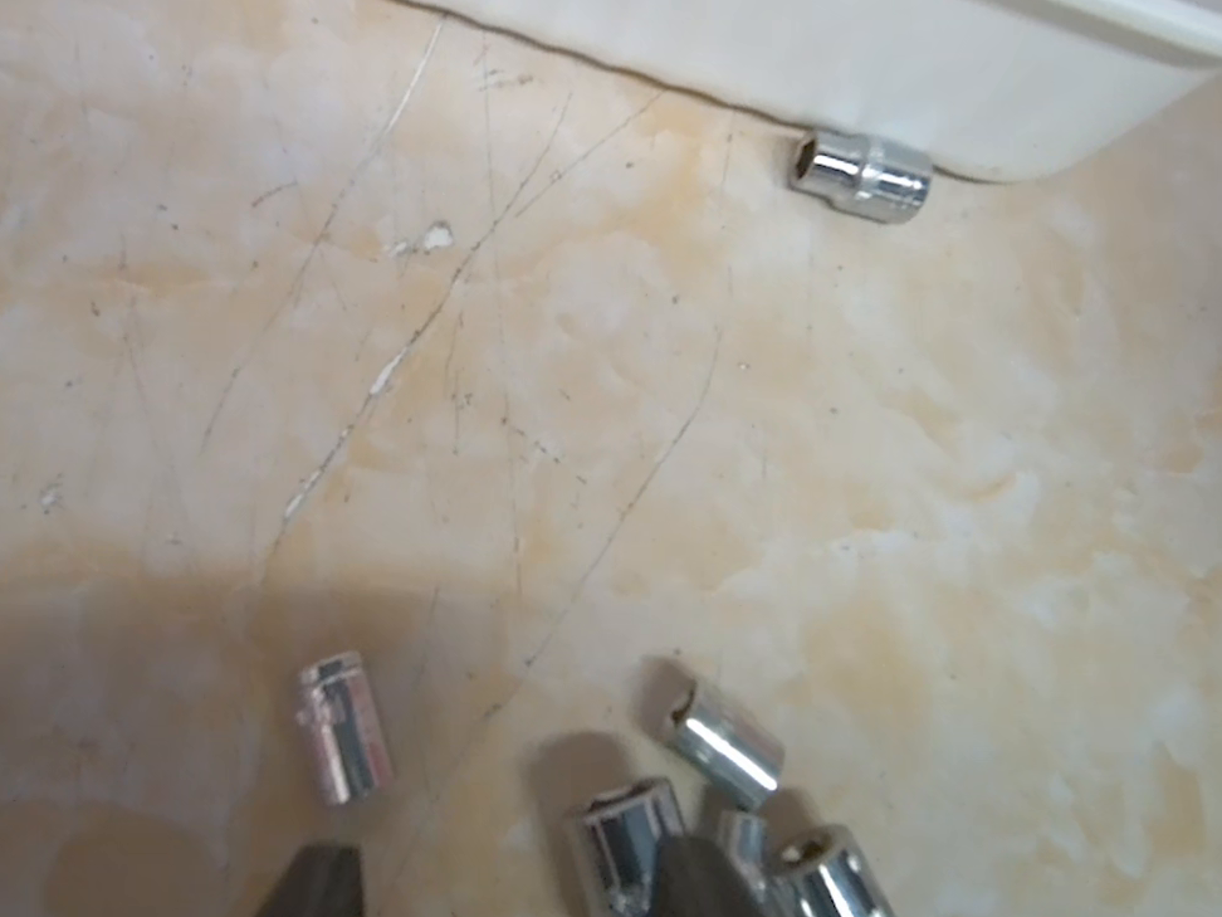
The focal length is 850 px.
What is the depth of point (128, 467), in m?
0.155
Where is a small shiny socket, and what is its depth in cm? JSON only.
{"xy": [335, 687], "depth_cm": 14.2}
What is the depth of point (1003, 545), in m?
0.190
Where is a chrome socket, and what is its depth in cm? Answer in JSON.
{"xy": [863, 174], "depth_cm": 20.0}
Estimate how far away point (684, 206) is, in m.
0.202
